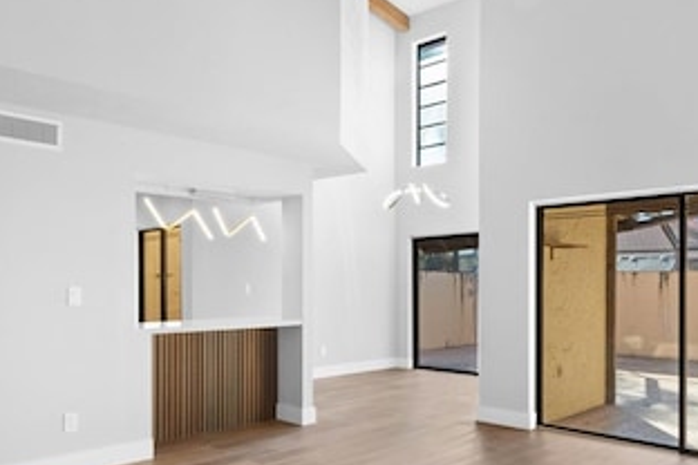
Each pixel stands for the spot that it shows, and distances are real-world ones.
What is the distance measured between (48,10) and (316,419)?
4.26 metres

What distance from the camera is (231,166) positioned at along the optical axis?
5773 millimetres

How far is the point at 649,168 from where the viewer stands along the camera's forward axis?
521 cm

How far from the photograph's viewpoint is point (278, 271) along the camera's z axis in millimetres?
8984

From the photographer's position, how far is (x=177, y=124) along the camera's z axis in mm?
4999

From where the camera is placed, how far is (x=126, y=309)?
5.02m

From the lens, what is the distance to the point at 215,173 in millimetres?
5651

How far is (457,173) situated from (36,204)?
246 inches

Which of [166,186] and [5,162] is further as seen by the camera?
[166,186]

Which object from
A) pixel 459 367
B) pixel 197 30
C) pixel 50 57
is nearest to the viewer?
pixel 50 57

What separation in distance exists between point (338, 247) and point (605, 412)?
4646 mm

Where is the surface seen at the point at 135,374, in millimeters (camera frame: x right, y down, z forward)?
(-1646, 1105, 5056)

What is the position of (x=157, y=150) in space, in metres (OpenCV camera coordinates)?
(-1.52, -0.65, 5.27)

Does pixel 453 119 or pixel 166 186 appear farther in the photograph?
pixel 453 119

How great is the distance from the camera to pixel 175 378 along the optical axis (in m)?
5.68

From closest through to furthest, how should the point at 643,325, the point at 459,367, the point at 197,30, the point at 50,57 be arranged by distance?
the point at 50,57 < the point at 197,30 < the point at 643,325 < the point at 459,367

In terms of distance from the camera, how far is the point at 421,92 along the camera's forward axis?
10257mm

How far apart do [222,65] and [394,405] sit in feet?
13.6

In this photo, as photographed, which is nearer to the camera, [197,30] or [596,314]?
[197,30]

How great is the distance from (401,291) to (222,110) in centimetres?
594

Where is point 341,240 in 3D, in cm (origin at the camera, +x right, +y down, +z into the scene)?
(-10, 12, 951)

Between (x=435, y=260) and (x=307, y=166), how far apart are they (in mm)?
4181

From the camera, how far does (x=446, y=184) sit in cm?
964
